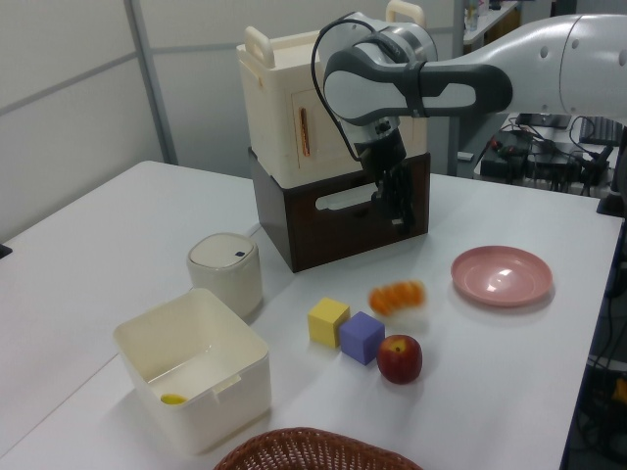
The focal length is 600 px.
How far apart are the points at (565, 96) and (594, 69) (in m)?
0.04
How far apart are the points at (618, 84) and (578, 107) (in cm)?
5.2
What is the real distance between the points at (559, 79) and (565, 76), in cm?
0.7
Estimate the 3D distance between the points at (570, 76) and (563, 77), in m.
0.007
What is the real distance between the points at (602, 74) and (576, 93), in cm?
3.3
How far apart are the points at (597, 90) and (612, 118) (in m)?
0.06
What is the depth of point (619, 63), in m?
0.60
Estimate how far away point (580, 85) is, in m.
0.64
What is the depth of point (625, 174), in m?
0.60
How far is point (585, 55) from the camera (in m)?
0.62
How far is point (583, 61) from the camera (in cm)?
62.5
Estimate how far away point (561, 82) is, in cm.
64.6
